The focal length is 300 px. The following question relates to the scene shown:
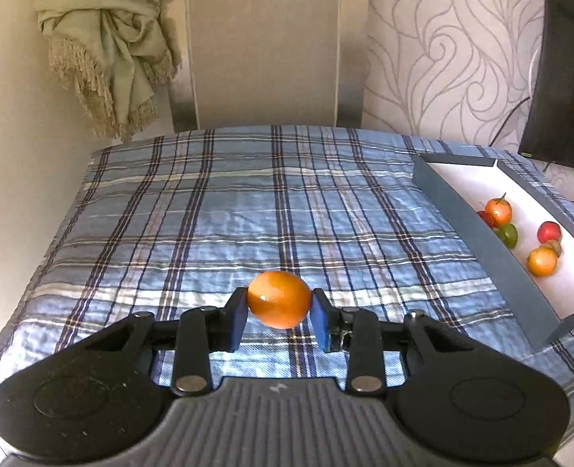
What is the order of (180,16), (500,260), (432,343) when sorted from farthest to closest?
(180,16) > (500,260) > (432,343)

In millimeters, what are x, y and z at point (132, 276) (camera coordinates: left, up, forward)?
(146, -42, 252)

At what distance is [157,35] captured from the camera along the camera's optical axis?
395 millimetres

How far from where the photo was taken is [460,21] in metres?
0.451

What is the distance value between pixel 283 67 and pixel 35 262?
0.548 metres

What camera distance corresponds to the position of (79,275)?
248 millimetres

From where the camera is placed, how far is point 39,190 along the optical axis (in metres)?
0.336

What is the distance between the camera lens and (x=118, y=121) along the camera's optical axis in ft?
1.411

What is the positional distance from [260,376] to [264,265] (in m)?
0.111

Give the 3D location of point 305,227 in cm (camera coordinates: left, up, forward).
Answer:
(-1.9, 0.6, 31.3)

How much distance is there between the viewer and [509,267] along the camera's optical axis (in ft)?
0.702

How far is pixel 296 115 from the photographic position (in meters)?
0.563

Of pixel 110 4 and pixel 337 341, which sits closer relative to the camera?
pixel 337 341

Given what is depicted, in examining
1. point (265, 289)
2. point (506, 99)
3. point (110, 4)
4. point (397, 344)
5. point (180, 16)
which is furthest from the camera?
point (506, 99)

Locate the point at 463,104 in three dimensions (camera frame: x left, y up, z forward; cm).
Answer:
(-43.2, 31.1, 58.2)

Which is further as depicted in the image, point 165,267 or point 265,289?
point 165,267

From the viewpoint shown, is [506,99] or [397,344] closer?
[397,344]

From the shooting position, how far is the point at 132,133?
0.474 meters

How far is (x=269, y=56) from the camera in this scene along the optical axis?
19.24 inches

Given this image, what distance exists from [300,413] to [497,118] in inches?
33.31

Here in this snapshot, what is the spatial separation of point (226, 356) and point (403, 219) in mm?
244

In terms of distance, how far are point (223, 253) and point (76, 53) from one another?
1.206 ft

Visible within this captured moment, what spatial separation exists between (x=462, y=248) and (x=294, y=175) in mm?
235
